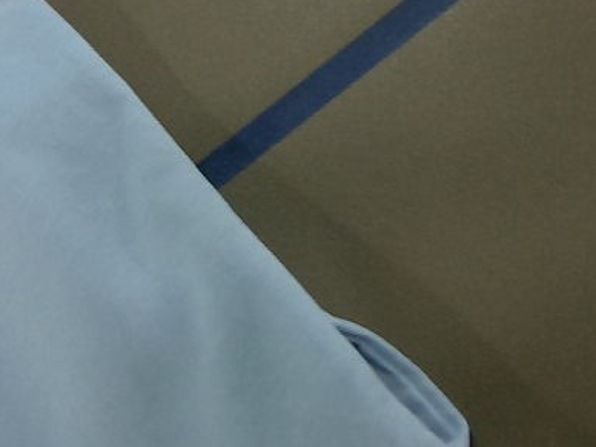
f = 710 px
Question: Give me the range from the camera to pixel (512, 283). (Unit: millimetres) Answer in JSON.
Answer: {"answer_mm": 170}

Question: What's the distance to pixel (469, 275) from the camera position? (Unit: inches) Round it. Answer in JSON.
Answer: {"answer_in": 7}

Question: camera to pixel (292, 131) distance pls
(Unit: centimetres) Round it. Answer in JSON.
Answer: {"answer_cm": 19}

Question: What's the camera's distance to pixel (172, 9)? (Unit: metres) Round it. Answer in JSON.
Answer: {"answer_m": 0.21}

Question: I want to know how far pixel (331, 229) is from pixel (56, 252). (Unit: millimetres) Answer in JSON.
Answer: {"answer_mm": 77}

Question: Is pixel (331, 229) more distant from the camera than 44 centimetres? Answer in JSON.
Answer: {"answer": false}

